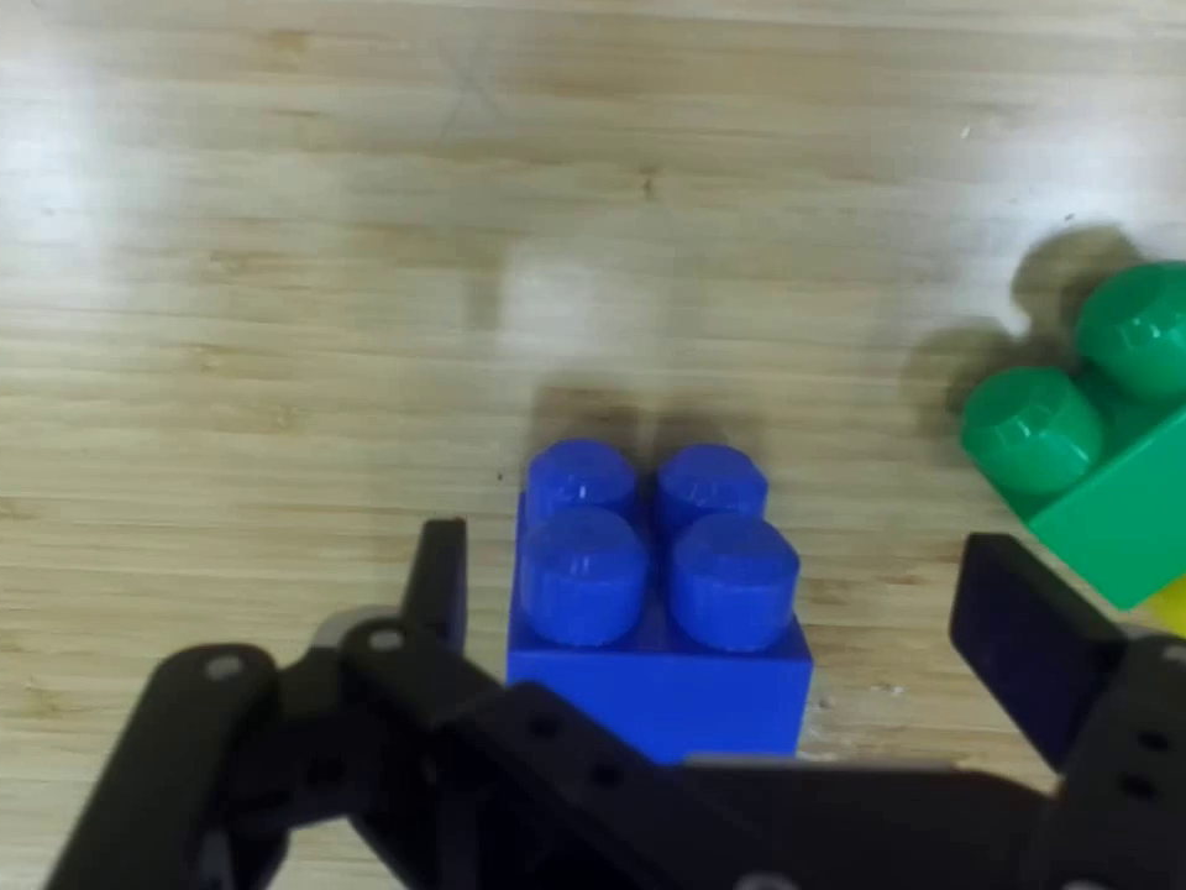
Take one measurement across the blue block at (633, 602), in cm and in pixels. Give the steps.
Real size ≈ 5.8 cm
Endpoints: (512, 599), (791, 607)
Size in the image = √((791 − 512)² + (607 − 599)²) = 279 px
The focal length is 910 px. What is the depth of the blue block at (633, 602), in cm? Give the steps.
Depth = focal length × real size ÷ size in the image = 910 × 5.8 ÷ 279 = 18.9 cm
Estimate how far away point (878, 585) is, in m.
0.26
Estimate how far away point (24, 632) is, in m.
0.27
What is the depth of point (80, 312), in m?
0.22
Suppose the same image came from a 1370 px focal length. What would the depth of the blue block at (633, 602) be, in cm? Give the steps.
Depth = focal length × real size ÷ size in the image = 1370 × 5.8 ÷ 279 = 28.5 cm
